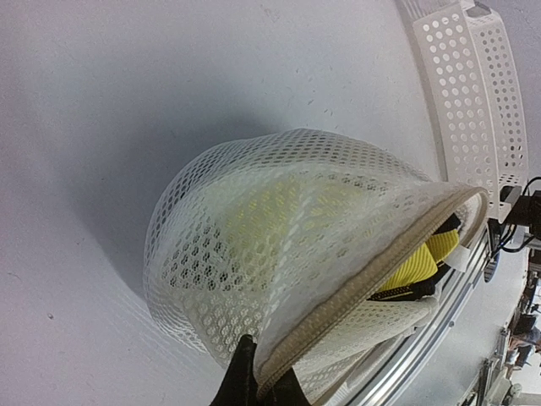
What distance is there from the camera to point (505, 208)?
0.308m

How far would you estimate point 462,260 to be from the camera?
14.7 cm

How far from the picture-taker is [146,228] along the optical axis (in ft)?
0.617

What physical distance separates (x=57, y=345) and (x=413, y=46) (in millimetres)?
487

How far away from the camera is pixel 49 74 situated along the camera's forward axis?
0.146 metres

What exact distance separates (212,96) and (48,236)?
0.503 ft

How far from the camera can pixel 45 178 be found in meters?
0.153

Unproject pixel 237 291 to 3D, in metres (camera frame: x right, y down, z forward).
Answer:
(-0.011, 0.038, 0.114)

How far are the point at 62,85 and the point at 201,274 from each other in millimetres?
158

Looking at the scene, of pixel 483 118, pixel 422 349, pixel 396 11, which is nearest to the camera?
pixel 483 118

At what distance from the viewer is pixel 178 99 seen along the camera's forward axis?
19.0 centimetres

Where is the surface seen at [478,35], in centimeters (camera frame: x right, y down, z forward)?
(37.5, -28.3, 34.9)

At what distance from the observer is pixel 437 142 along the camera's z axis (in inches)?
13.10

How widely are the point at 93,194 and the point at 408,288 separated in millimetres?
202

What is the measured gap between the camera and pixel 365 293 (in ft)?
0.237

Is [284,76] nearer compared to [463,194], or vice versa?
[463,194]

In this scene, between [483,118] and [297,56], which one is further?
[483,118]

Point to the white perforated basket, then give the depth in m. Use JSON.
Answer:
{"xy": [473, 94], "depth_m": 0.265}
